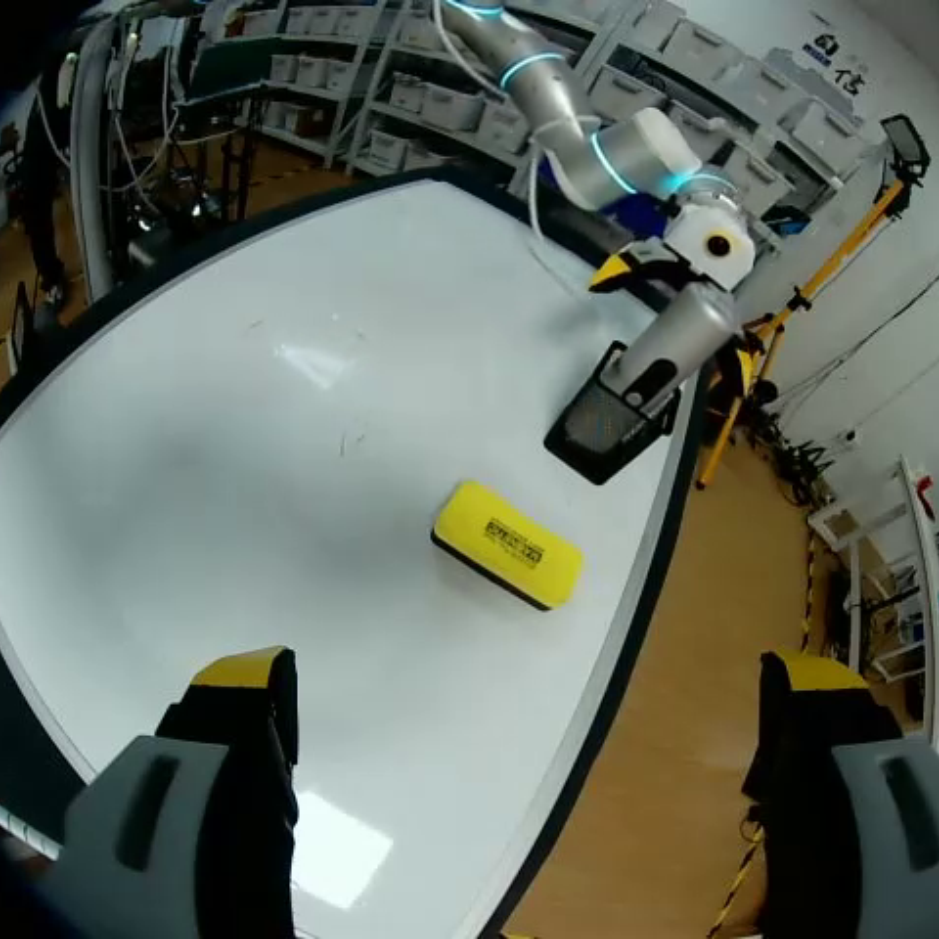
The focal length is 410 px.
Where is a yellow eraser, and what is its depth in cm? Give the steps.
Position in the image: (482, 529)
Endpoints: (447, 506), (572, 589)
Span in the image = √((572 - 447)² + (589 - 506)²) = 150 px
Actual span ≈ 11.2 cm
Distance from the camera = focal length · actual span / span in the image = 410 · 11.2 / 150 = 30.6 cm
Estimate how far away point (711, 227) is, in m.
0.307
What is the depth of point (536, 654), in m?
0.285
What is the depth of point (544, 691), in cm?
27.2
